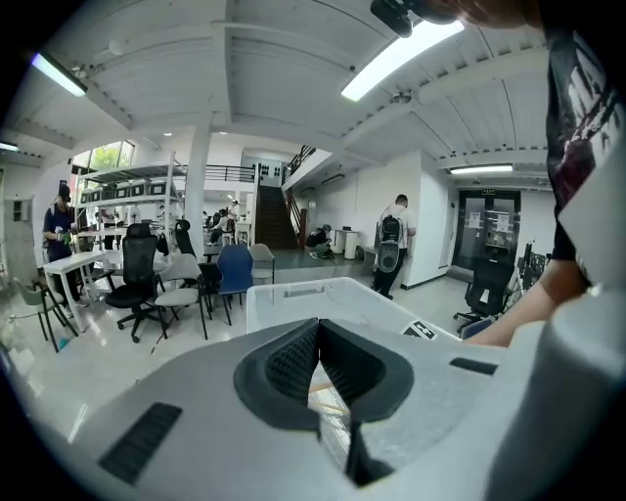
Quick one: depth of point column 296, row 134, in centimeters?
Looks like 211.5 centimeters.
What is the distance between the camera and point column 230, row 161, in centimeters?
Maybe 589.0 centimeters.
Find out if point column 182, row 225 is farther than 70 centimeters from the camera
Yes
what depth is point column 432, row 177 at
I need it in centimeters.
238.7 centimeters.
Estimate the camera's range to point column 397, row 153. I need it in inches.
About 100.2 inches.
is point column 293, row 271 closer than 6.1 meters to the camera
Yes
